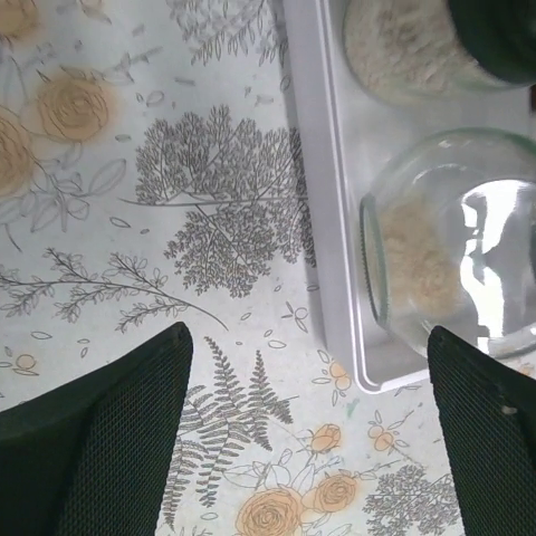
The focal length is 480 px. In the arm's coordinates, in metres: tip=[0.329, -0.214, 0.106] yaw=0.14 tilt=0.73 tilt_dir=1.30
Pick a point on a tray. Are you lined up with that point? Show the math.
Tray: pixel (356, 131)
Spot straight below the gripper: (245, 270)
Error right in the image ~ 0.056 m
Error up in the image ~ 0.069 m
Image right, in the arm's axes = (cos(yaw), sin(yaw)) = (cos(0.14), sin(0.14)) = (0.990, 0.140)
Image up, in the arm's axes = (-sin(yaw), cos(yaw)) = (-0.140, 0.990)
Move = error right * image right + error up * image up = 0.056 * (0.990, 0.140) + 0.069 * (-0.140, 0.990) = (0.046, 0.076) m
New position = tip + move = (0.329, -0.214) + (0.046, 0.076) = (0.375, -0.138) m
Distance to move = sqrt(0.046**2 + 0.076**2) = 0.089 m
Lined up (within 0.02 m)? 0.089 >= 0.02, so no
